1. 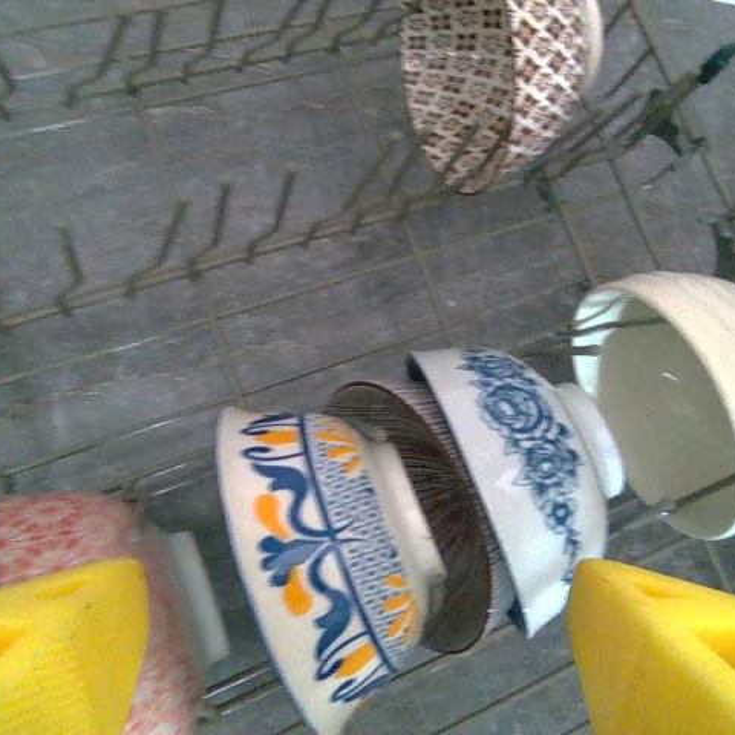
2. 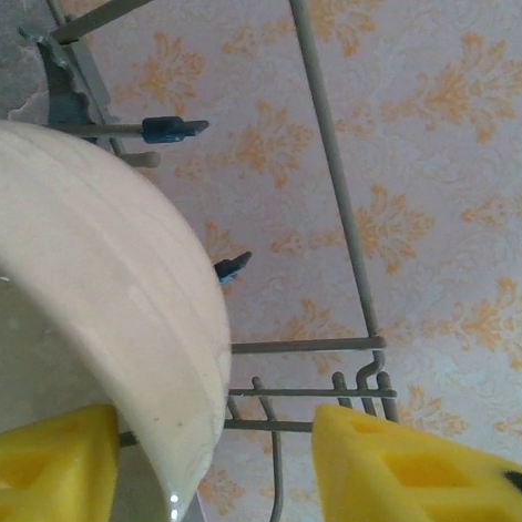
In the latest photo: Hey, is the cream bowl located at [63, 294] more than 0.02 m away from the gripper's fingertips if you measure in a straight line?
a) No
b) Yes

b) Yes

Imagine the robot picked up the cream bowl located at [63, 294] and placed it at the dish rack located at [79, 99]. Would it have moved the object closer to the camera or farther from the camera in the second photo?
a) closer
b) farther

b) farther

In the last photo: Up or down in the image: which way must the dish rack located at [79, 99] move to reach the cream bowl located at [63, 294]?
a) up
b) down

b) down

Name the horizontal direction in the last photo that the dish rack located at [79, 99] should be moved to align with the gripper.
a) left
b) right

b) right

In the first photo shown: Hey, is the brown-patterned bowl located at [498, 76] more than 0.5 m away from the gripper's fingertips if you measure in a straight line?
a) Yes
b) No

b) No

